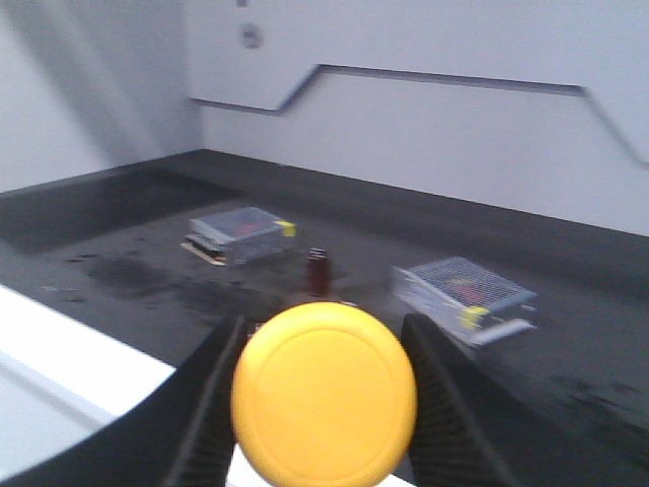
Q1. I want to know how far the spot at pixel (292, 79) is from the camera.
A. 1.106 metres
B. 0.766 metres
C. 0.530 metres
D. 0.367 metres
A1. A. 1.106 metres

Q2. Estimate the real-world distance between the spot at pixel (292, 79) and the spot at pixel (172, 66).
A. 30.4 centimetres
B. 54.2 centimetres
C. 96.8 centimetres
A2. A. 30.4 centimetres

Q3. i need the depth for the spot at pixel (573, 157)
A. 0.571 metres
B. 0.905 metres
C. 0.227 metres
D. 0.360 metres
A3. B. 0.905 metres

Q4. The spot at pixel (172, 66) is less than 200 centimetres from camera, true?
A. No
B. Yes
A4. B. Yes

